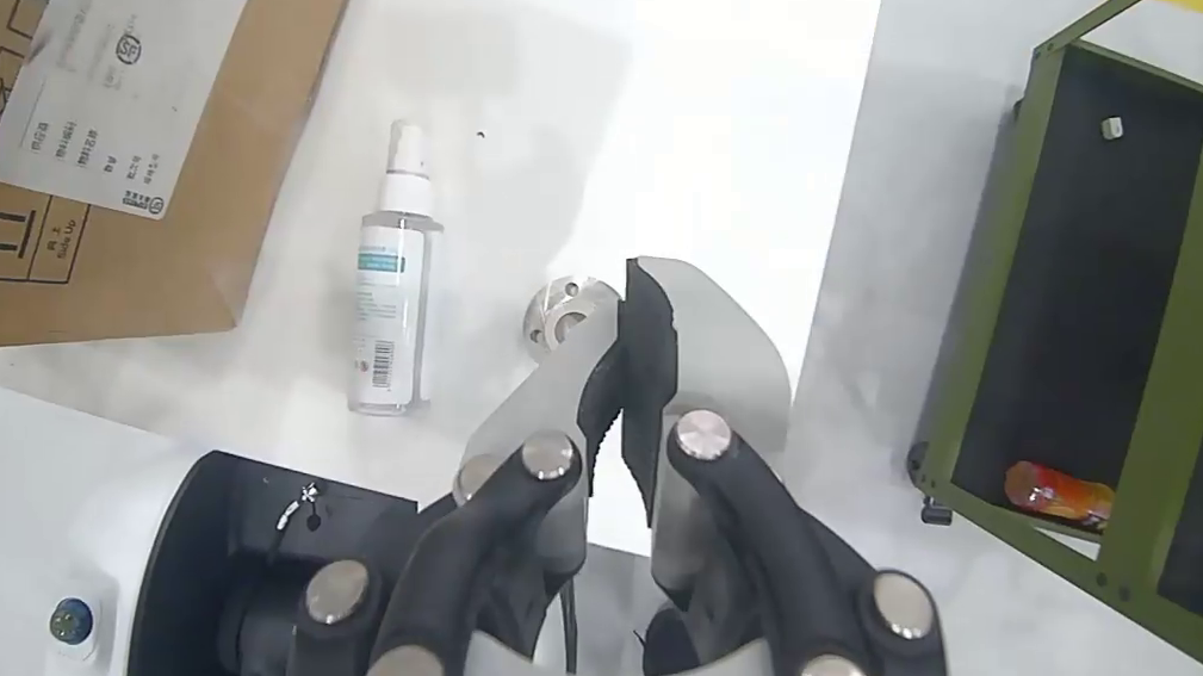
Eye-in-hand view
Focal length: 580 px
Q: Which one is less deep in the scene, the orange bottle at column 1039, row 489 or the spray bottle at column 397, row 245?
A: the spray bottle
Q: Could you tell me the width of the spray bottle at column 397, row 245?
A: about 33 millimetres
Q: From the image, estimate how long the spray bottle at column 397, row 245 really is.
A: about 139 millimetres
